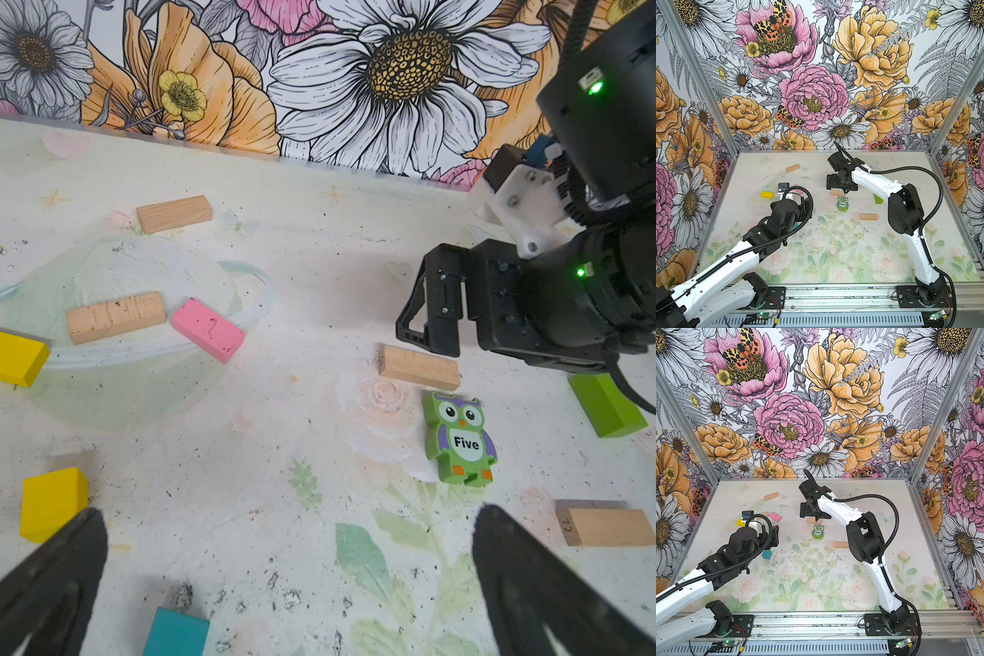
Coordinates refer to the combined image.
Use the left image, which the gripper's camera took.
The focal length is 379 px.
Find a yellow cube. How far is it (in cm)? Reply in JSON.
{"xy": [52, 502], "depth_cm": 22.4}
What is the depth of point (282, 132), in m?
0.533
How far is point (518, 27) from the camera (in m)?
0.451
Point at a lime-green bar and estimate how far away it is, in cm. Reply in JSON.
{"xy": [605, 405], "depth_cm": 36.6}
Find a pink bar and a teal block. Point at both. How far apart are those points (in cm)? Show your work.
Pink bar: at (208, 329), depth ~ 33.1 cm
Teal block: at (175, 636), depth ~ 20.2 cm
Gap in the image plane ~ 14.9 cm
Depth gap = 33.1 - 20.2 = 12.9 cm
Distance = sqrt(gap in the image plane**2 + depth gap**2) = sqrt(14.9**2 + 12.9**2) = 19.7 cm
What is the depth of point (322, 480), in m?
0.293
